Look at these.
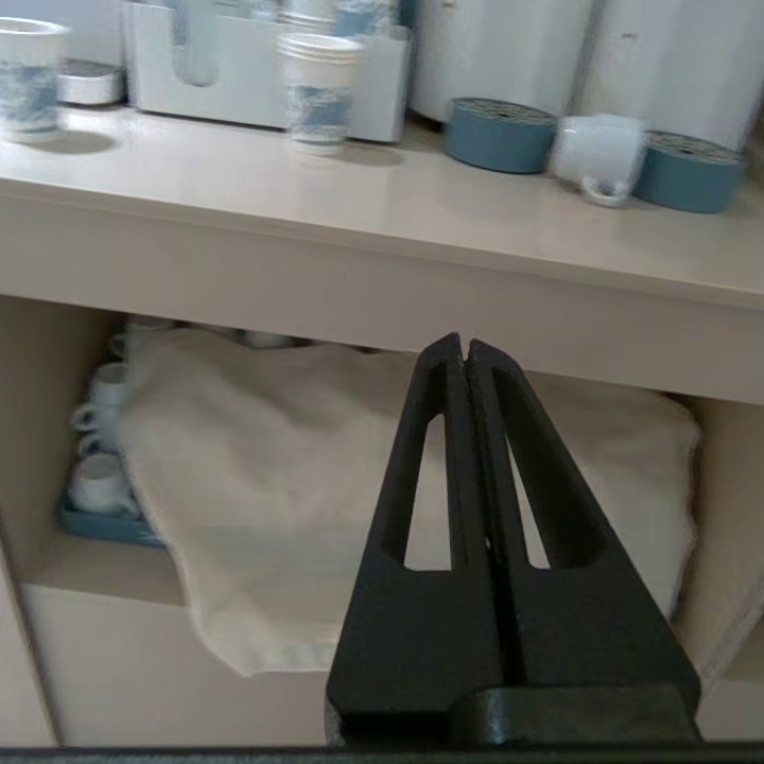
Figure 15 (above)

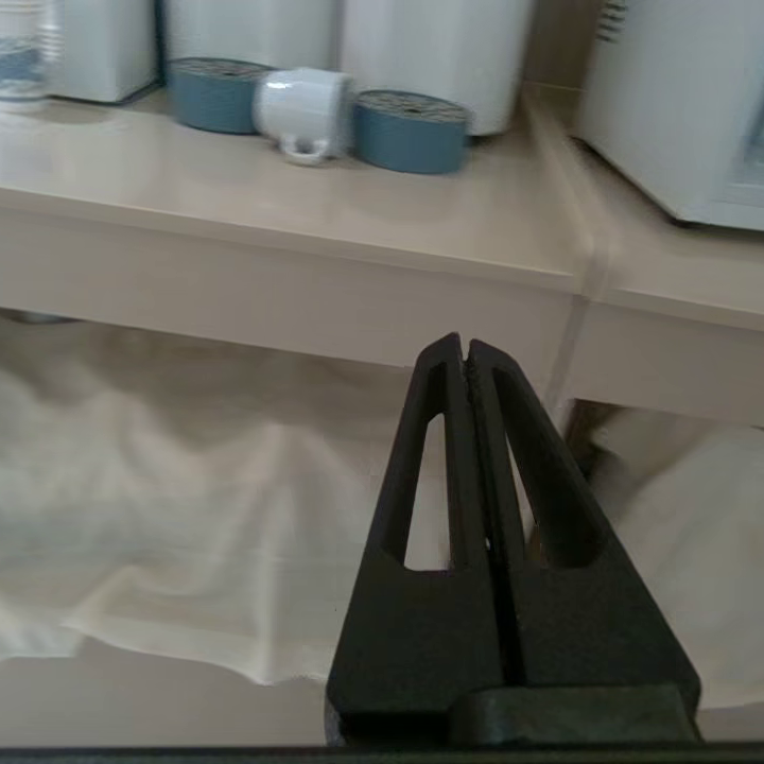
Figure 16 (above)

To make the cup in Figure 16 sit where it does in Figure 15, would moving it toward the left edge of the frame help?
no
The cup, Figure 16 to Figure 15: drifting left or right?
right
